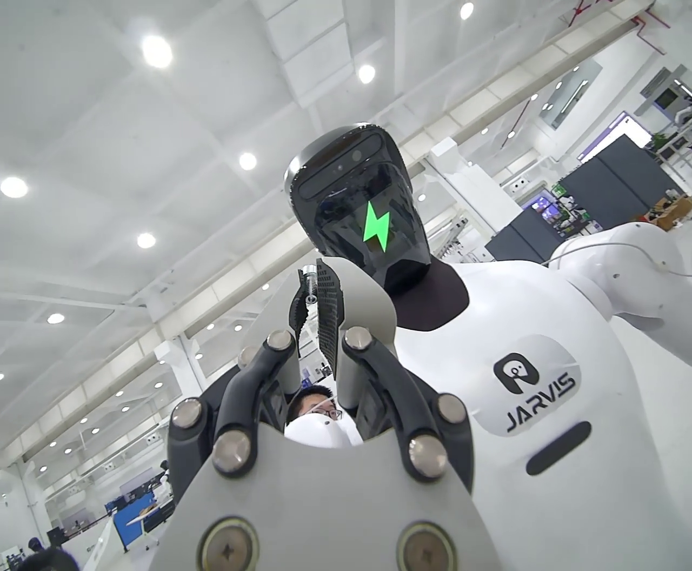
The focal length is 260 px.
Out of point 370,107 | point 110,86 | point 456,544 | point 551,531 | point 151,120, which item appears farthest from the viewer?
point 370,107

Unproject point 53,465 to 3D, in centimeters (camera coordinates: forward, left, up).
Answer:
(505.1, 585.9, -400.2)

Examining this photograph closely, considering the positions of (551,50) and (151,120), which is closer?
(151,120)

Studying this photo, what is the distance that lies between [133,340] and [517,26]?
8.74 metres

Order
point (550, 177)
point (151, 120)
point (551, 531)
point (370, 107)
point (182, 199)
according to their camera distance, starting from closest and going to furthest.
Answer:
point (551, 531) < point (151, 120) < point (182, 199) < point (370, 107) < point (550, 177)

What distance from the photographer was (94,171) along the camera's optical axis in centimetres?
263.4

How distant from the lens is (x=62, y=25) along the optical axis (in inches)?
66.15

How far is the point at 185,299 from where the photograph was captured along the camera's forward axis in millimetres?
4837

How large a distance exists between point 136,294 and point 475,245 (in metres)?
6.06

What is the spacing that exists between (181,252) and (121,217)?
1.06 metres

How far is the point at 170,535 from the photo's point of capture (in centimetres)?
4.5

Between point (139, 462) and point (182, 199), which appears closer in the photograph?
point (182, 199)

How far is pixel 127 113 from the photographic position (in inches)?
94.69

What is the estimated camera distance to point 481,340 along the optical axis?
9.76 inches

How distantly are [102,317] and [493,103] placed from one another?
7.53 meters

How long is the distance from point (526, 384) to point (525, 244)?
13.182 ft

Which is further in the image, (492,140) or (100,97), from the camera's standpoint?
(492,140)

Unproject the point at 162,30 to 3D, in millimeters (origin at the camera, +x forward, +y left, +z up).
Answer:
(2043, 1401, 2100)

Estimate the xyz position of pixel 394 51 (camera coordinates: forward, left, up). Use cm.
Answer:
(323.1, -84.8, 296.3)

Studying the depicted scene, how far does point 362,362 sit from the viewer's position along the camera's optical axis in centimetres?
8.1

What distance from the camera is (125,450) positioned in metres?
5.11

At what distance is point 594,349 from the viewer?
8.42 inches

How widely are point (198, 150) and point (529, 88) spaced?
549.8cm
